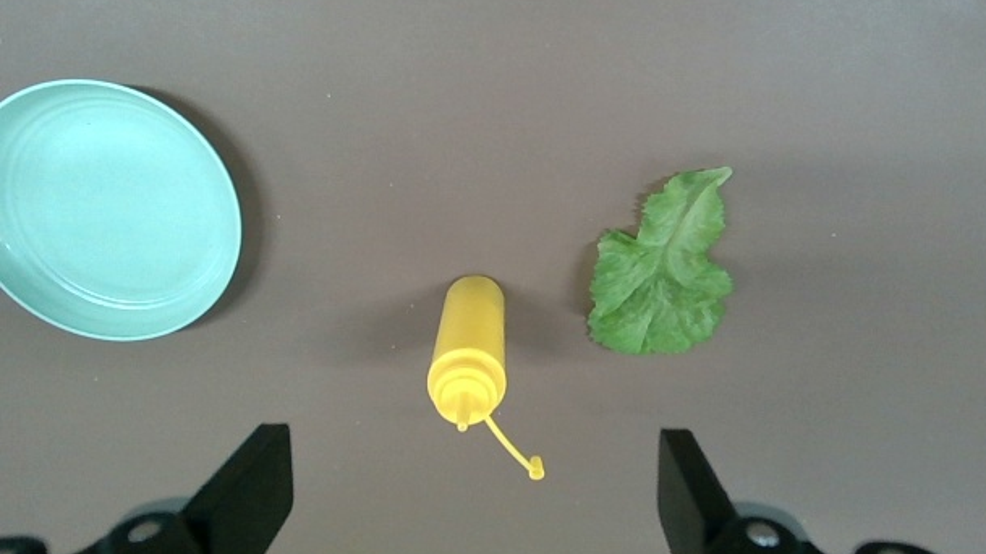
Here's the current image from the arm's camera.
Prompt: Asked to hand over the left-hand one of the two as seen in the picture, which would you give, the leaf or the yellow squeeze bottle seen at (x=465, y=375)?
Response: the yellow squeeze bottle

Prompt: Moving your eyes downward from the top of the picture, which do you hit first: the yellow squeeze bottle seen at (x=465, y=375) or the leaf?
Response: the leaf

Prompt: As a shutter curtain closes across the frame starting from the right, which is hidden last, the yellow squeeze bottle seen at (x=465, y=375) or the leaf?
Response: the yellow squeeze bottle

